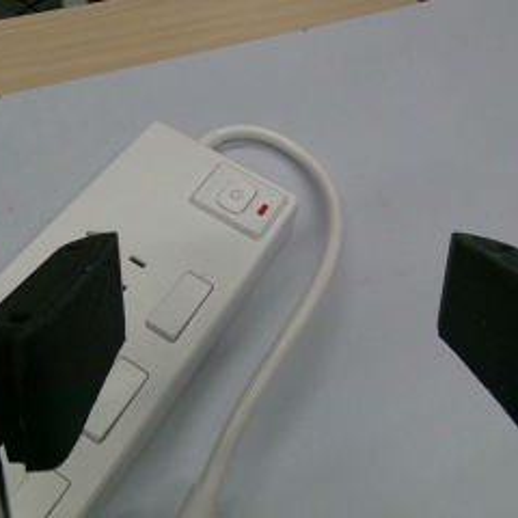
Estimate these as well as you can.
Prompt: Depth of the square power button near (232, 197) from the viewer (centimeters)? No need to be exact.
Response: Close to 22 centimeters.

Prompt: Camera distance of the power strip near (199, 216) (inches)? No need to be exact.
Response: Looks like 8 inches.

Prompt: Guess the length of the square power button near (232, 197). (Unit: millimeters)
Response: About 37 millimeters, I think.

